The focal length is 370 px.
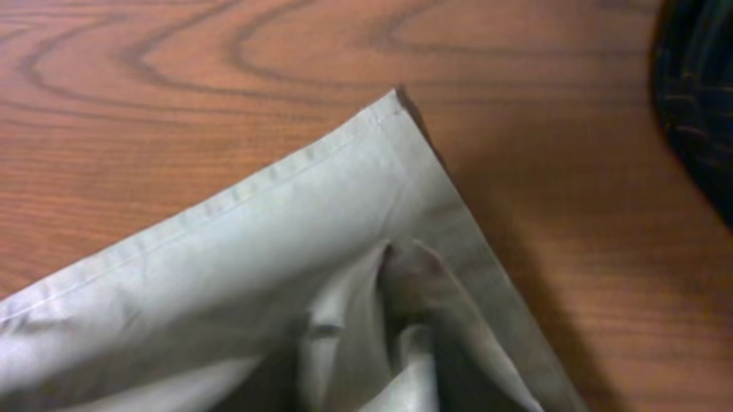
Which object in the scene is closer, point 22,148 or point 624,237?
point 624,237

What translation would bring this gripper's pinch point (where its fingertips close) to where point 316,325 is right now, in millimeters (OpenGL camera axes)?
(-25, -31, -106)

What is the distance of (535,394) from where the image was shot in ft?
0.590

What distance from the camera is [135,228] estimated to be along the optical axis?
258 mm

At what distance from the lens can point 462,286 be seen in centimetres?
19.5

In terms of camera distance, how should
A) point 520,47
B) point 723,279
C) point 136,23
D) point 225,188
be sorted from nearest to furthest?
point 723,279 → point 520,47 → point 225,188 → point 136,23

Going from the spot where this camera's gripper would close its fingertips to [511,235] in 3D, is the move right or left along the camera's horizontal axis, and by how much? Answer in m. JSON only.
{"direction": "right", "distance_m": 0.078}

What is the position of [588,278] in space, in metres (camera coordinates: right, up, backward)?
(0.111, -0.037, -0.183)

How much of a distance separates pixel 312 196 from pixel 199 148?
0.092 meters

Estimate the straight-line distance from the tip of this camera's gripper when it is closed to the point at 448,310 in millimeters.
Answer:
109

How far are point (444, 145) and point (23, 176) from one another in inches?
13.00

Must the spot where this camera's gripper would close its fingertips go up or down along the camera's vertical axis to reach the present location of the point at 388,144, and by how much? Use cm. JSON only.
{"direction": "up", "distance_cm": 7.0}

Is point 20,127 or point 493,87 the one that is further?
point 20,127

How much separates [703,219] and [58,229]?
0.403m

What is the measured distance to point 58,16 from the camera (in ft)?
1.037

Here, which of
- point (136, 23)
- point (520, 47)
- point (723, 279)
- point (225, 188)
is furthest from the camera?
point (136, 23)

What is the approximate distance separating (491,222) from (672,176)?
0.088 m

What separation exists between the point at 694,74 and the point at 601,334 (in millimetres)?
135

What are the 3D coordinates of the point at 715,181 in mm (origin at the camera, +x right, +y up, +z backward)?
(166, 11, -173)

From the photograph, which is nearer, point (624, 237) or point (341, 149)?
point (624, 237)

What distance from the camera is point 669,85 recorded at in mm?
185

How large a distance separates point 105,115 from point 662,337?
1.242 feet

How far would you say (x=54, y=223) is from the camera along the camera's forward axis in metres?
0.278

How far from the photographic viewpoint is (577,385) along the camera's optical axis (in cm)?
17.6

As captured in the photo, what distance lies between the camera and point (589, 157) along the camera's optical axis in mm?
192

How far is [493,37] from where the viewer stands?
216mm

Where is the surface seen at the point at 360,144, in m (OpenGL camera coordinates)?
(-0.002, 0.036, -0.226)
